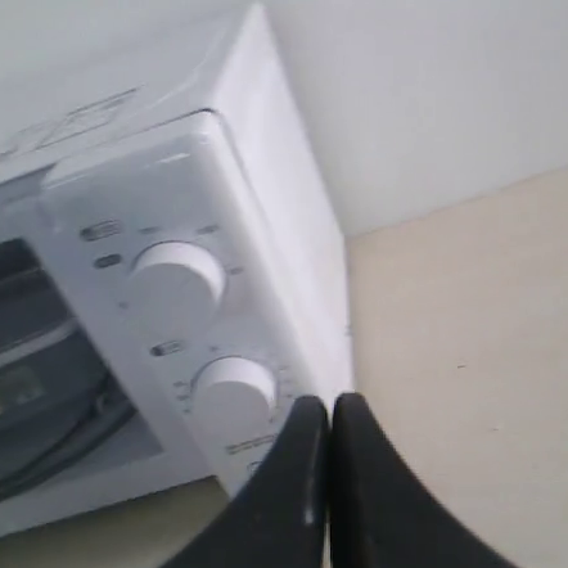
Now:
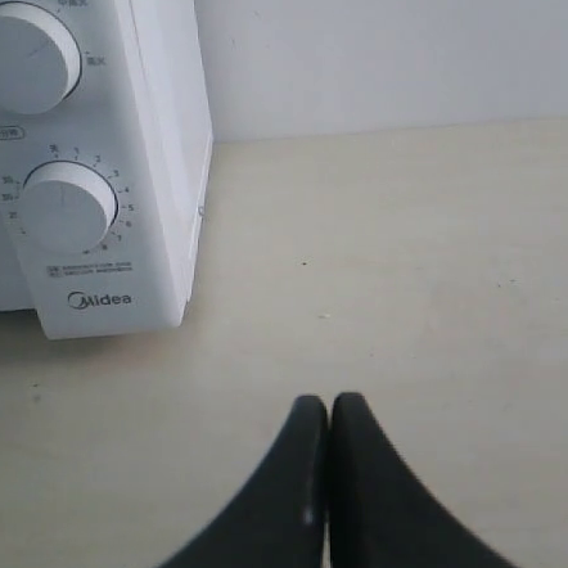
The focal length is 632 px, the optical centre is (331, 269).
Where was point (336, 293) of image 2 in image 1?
[500, 401]
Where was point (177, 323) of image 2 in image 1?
hidden
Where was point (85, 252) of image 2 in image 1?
[255, 430]
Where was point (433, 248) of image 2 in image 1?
out of view
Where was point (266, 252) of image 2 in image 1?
[418, 362]
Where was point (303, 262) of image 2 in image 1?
[458, 368]
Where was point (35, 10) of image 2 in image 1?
[178, 246]
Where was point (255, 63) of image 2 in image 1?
[364, 163]
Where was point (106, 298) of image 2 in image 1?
hidden
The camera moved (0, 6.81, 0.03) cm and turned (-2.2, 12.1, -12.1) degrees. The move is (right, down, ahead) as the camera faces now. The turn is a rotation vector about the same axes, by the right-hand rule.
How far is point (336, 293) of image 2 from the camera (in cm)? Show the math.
Same point in image 1: (500, 401)
Lens distortion: small
With the camera's turn undone = (500, 401) rotated by (2.2, -12.1, 12.1) degrees = (335, 390)
Parallax in y = 390 - 293 = 97 px
Pixels from centre = 390 - 269 = 121 px
Depth = (focal length * move down - pixels from centre * move ahead) / parallax = (632 * 6.81 - 121 * 0.03) / 97 = (4303.92 - 3.63) / 97 = 4300.29 / 97 = 44.3 cm
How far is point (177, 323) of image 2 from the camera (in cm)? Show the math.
Same point in image 1: hidden, so can't triangulate
Estimated depth ~ 38.8 cm
